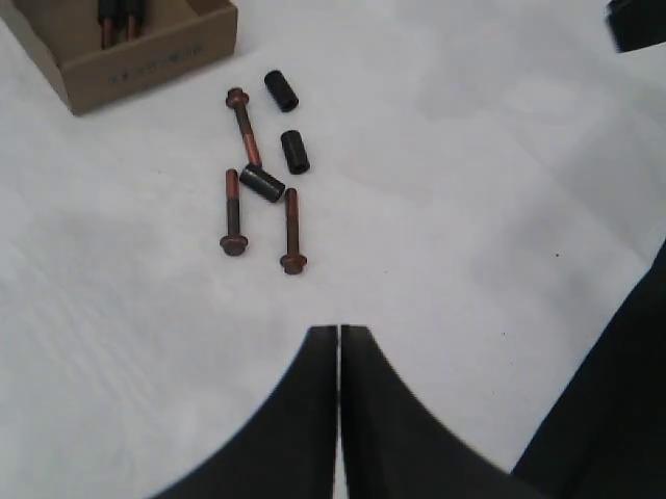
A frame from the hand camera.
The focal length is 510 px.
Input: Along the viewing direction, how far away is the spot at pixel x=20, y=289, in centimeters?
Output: 32.9 centimeters
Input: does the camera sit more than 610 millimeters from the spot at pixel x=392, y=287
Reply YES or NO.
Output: NO
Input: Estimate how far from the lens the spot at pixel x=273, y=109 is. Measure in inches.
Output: 17.4 inches
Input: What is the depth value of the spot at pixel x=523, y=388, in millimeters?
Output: 386 millimeters
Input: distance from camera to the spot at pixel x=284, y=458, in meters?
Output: 0.067 meters
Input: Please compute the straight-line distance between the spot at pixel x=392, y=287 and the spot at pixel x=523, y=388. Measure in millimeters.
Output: 122 millimeters
